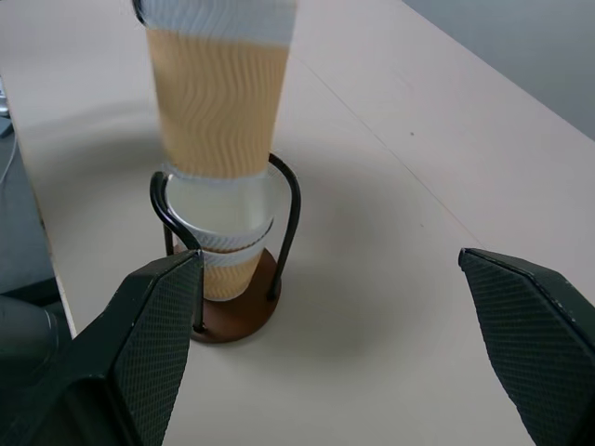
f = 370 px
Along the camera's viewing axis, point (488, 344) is 9 centimetres out.
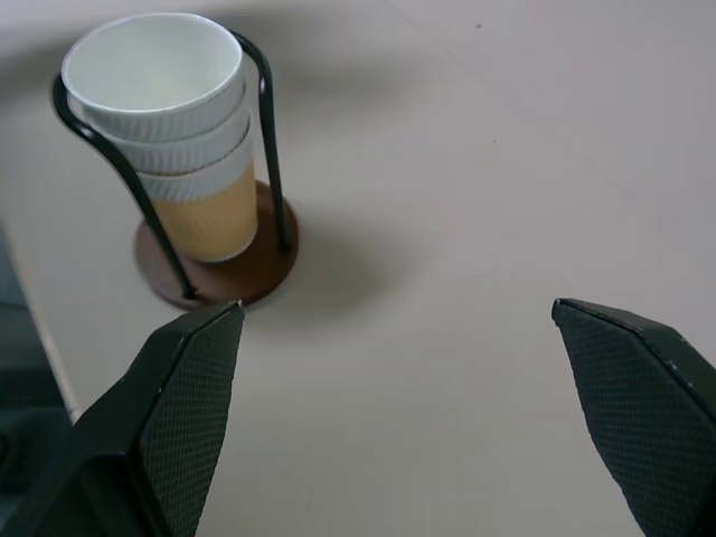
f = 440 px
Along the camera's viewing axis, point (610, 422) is 8 centimetres out.
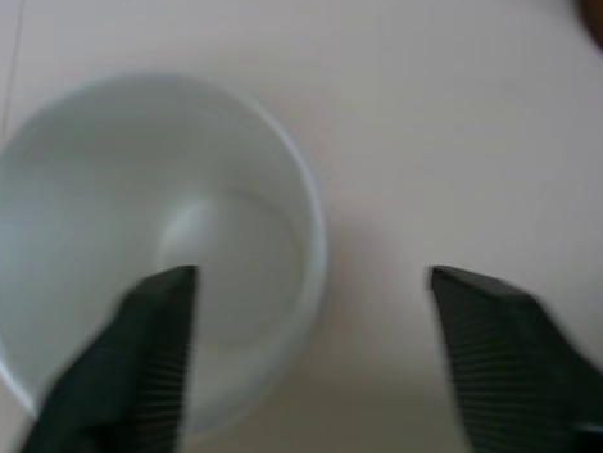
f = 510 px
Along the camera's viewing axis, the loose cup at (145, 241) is 17 centimetres out.
